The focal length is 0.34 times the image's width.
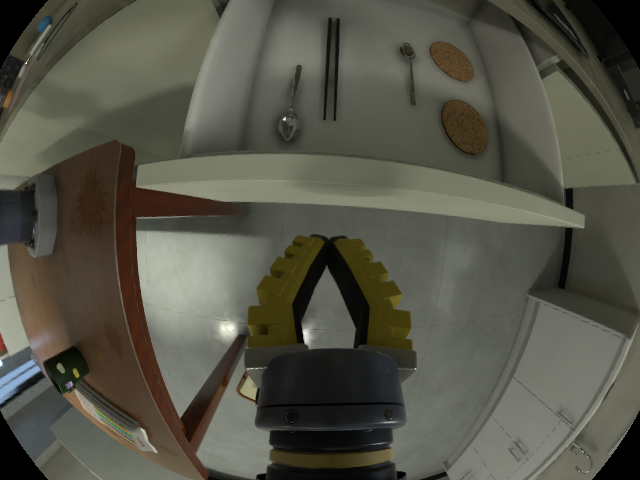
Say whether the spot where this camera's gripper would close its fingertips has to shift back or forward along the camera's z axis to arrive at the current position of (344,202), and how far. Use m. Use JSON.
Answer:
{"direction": "forward", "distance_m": 0.129}

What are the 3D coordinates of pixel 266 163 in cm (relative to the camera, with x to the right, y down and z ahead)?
(-3.2, -4.6, 12.4)

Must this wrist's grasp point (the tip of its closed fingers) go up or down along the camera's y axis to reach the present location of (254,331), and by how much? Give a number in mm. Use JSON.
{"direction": "down", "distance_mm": 21}

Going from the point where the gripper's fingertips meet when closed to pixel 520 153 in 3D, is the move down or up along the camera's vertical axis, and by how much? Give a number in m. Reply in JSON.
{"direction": "up", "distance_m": 0.156}

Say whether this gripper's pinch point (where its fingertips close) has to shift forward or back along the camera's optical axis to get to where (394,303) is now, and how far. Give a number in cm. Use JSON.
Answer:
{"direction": "back", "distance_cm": 2.8}

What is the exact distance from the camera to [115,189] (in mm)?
189

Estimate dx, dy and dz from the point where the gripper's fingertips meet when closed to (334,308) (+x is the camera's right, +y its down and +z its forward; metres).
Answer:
(0.064, 0.308, 0.872)

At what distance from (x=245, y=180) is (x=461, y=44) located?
0.520m

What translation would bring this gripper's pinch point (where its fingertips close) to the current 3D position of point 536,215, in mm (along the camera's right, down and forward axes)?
(203, -38, 13)

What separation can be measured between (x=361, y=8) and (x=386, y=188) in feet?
1.430

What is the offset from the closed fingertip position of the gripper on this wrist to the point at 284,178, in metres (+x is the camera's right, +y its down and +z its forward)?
(-0.026, -0.051, 0.003)

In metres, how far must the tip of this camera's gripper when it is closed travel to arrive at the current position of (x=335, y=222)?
0.842

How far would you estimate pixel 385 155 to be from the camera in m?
0.278

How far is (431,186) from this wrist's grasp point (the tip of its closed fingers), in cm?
8.4

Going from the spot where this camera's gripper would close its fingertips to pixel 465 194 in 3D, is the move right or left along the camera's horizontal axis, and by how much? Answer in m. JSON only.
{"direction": "right", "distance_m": 0.097}

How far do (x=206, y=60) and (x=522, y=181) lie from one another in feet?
1.486

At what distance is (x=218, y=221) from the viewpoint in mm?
946

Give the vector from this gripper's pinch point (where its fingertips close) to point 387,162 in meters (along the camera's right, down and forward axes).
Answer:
(0.037, -0.062, 0.003)

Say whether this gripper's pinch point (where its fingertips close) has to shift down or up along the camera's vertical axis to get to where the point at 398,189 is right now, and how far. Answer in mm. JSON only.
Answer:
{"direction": "up", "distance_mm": 45}

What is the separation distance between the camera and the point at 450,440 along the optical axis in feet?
3.815
